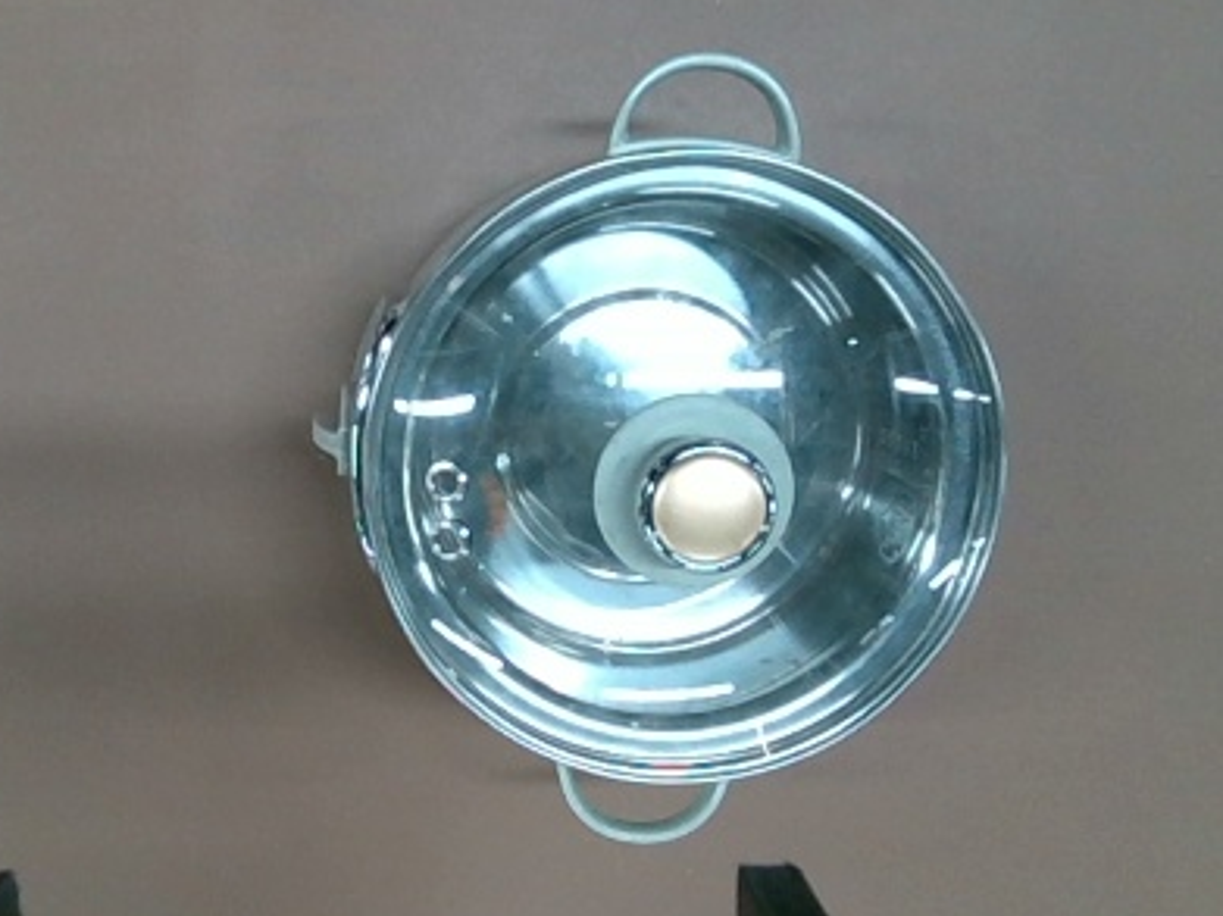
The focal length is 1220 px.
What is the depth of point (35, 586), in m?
0.59
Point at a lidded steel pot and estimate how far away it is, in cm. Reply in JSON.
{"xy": [677, 498], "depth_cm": 40.2}
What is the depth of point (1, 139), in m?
0.56
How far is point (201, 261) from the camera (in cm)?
57.0
